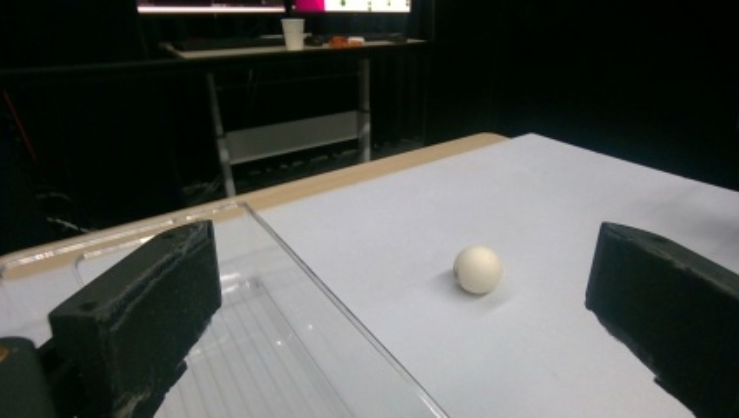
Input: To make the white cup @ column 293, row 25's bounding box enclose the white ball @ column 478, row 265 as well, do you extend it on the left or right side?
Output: right
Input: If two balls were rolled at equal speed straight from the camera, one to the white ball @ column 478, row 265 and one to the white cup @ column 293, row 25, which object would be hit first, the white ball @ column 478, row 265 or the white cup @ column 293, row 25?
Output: the white ball
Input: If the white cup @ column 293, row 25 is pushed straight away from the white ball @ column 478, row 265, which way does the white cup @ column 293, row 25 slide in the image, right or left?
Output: left
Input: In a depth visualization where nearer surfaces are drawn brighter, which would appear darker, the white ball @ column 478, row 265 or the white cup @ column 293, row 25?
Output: the white cup
